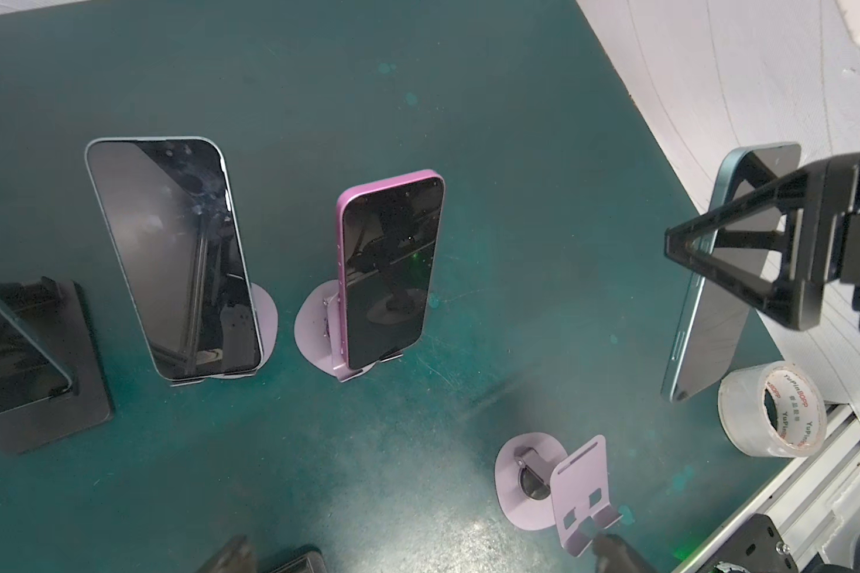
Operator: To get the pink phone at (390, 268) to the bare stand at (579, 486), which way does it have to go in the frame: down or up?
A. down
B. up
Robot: A
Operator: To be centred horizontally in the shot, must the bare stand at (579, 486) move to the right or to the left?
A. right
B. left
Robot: B
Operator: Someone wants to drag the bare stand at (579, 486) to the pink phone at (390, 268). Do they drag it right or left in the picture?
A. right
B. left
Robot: B
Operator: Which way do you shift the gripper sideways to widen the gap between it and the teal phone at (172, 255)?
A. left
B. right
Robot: B
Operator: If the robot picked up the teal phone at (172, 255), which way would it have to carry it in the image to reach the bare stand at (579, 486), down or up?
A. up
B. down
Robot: B
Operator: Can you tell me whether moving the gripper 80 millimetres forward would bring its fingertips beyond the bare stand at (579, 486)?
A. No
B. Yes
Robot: A
